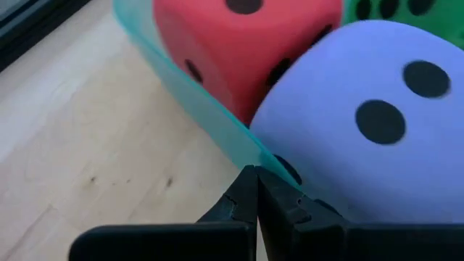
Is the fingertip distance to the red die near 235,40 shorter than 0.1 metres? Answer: Yep.
